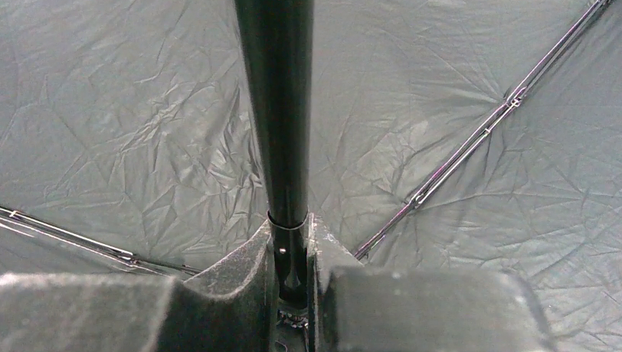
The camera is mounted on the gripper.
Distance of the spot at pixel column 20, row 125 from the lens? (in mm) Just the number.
242
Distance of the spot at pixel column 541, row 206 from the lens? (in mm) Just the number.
205
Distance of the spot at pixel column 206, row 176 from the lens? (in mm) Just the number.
245
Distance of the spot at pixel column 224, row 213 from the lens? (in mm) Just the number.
236
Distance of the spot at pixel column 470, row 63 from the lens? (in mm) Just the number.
263
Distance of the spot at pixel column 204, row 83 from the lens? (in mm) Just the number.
278
